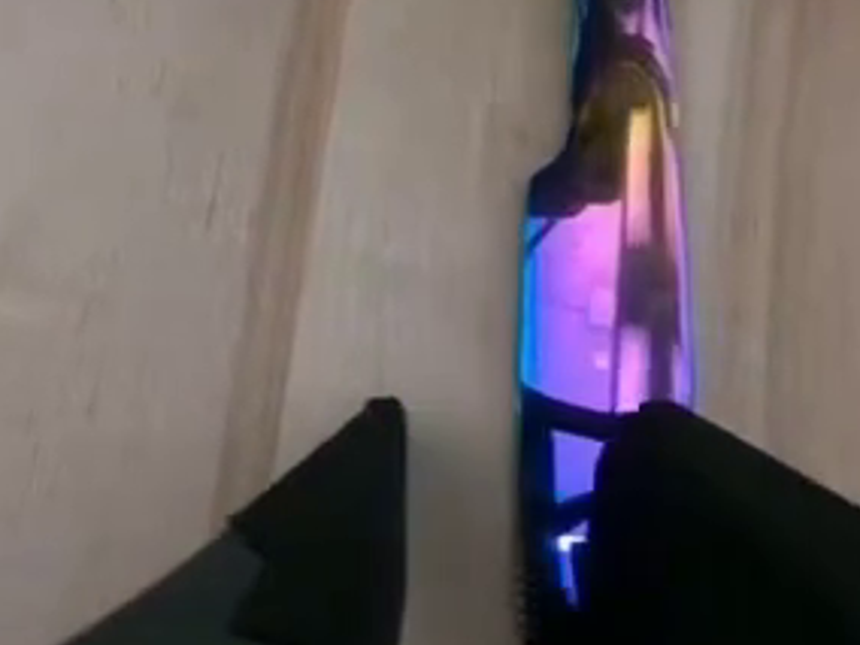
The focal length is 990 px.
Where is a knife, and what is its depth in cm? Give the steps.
Position in the image: (607, 364)
Edges: (525, 258), (685, 258)
Apparent size = 685 - 525 = 160 px
Real size ≈ 1.9 cm
Depth = focal length * real size / apparent size = 990 * 1.9 / 160 = 11.8 cm
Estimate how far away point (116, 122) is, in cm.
12.2
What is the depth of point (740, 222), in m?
0.122
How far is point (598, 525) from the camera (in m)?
0.105
